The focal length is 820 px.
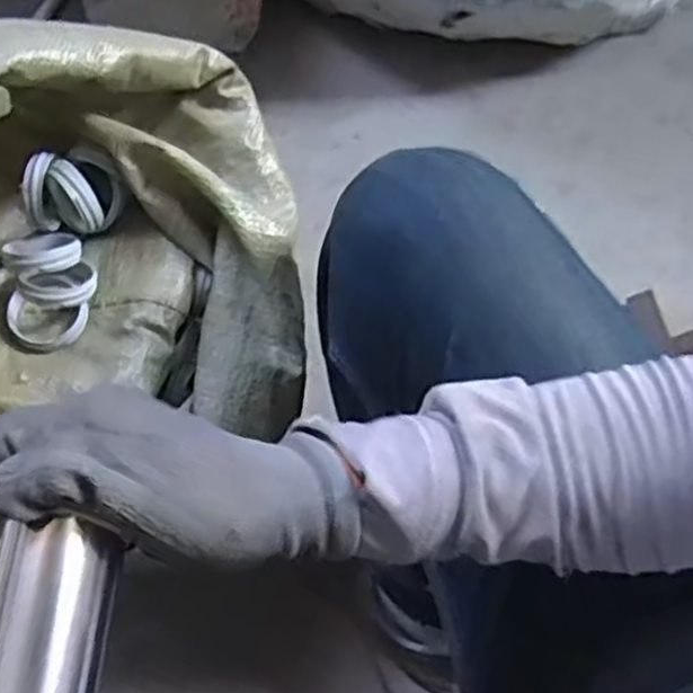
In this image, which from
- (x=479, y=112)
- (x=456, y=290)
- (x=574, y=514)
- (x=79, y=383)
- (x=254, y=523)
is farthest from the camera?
(x=479, y=112)

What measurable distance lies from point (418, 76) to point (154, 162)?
0.65m

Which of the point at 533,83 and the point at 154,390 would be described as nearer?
the point at 154,390

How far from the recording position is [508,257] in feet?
1.56

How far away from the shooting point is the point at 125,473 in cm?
28.5

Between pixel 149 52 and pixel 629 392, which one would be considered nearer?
pixel 629 392

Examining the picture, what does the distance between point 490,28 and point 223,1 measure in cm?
33.8

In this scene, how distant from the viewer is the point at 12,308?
0.59 m

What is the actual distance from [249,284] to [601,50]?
0.76 metres

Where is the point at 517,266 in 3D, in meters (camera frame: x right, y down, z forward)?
(0.090, -0.044, 0.475)

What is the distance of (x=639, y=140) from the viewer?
3.730 ft

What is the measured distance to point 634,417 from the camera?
37.2cm

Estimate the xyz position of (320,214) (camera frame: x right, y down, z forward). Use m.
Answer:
(-0.035, -0.159, 0.998)

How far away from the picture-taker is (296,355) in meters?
0.62

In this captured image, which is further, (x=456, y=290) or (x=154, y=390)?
(x=154, y=390)

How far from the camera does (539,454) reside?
0.36 meters

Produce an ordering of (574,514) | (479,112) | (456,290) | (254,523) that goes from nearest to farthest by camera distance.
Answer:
(254,523), (574,514), (456,290), (479,112)

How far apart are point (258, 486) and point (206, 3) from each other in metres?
0.88

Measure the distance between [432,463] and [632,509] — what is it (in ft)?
0.30

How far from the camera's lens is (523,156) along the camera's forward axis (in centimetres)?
109.9

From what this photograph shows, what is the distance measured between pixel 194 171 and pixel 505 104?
65.2cm

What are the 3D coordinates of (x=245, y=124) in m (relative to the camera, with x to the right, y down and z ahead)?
(-0.079, -0.169, 0.617)

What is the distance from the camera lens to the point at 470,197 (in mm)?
483
